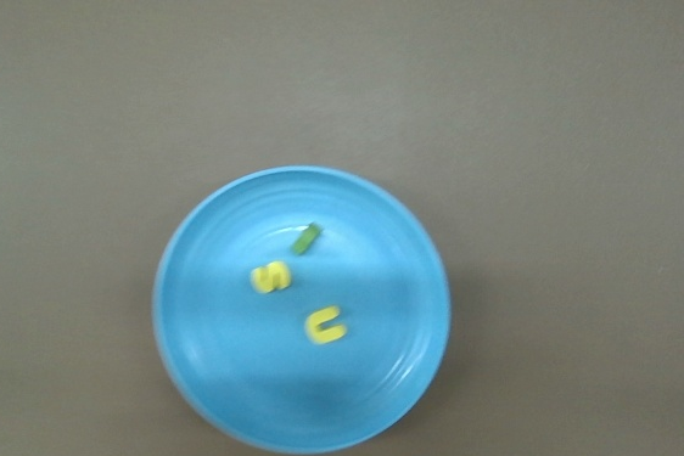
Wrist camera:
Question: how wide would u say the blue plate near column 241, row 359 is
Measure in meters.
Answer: approximately 0.197m

